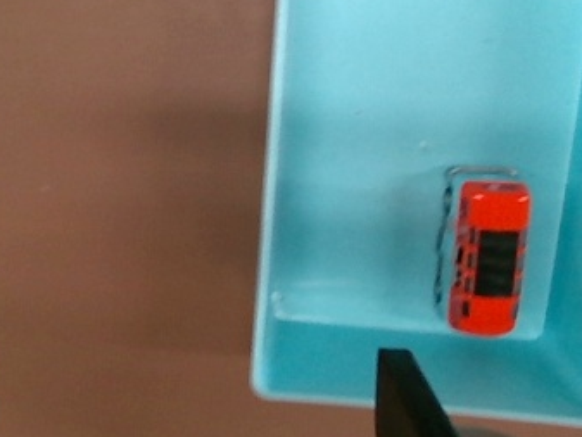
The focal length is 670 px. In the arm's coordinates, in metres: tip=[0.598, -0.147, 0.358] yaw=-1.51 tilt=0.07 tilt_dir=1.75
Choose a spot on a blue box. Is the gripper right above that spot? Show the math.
Blue box: at (446, 40)
Going straight down, the gripper lands at: (242, 141)
Gap right in the image ≈ 0.153 m
Gap up in the image ≈ 0.076 m
Image right, in the arm's axes = (cos(yaw), sin(yaw)) = (cos(-1.51), sin(-1.51)) = (0.061, -0.998)
Image up, in the arm's axes = (-sin(yaw), cos(yaw)) = (0.998, 0.061)
Move = gap right · image right + gap up · image up = 0.153 · (0.061, -0.998) + 0.076 · (0.998, 0.061) = (0.085, -0.148) m
New position = tip + move = (0.598, -0.147) + (0.085, -0.148) = (0.683, -0.295) m
Distance to move = √(0.085² + (-0.148)²) = 0.171 m
Lined up (within 0.02 m)? 0.171 ≥ 0.02, so no
